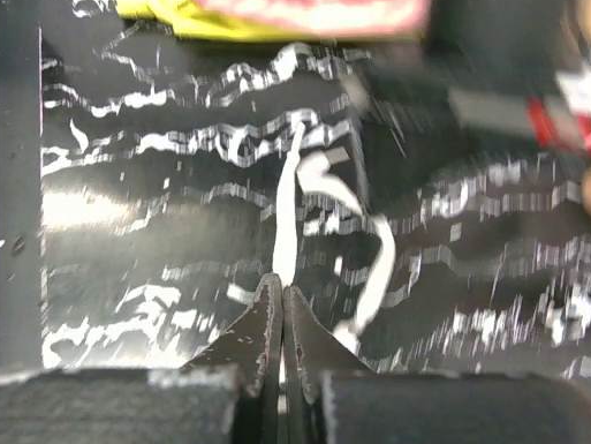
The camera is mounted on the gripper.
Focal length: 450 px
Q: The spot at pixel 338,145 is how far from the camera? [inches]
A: 13.3
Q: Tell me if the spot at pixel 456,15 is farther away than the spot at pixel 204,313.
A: no
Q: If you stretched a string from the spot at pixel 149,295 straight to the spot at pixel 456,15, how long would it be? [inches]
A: 9.2
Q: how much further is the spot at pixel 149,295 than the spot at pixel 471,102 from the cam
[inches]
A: 4.7
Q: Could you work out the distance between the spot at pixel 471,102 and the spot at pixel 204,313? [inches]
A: 8.1
